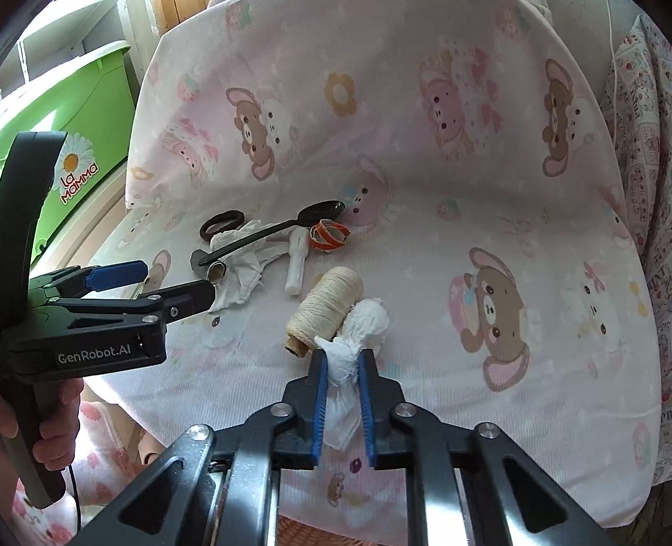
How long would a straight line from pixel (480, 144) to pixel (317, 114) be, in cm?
About 13.1 cm.
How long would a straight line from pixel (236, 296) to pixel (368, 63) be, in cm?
About 18.8 cm.
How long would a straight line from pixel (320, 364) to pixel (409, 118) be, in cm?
About 18.0 cm.
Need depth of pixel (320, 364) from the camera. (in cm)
About 10.7 cm.
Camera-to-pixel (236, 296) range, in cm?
About 17.1 cm.
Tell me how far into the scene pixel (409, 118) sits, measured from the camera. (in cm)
About 17.6 cm.
